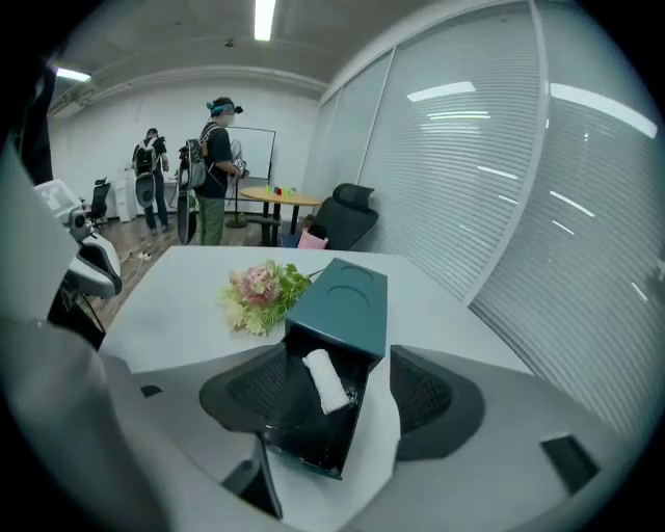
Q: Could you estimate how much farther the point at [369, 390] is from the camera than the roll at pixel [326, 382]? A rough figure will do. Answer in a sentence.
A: Depth difference is 34 mm.
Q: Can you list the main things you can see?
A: I can see an open drawer box with a white item in it, a bunch of flowers, tables, office chairs, a whiteboard and two people.
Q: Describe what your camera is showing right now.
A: My gripper is over a white table with a dark teal box whose open drawer holds a white roll-like item, next to some flowers, while two people wearing backpacks stand further back in an office-like room.
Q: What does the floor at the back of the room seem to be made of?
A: Wood, or something wood-like
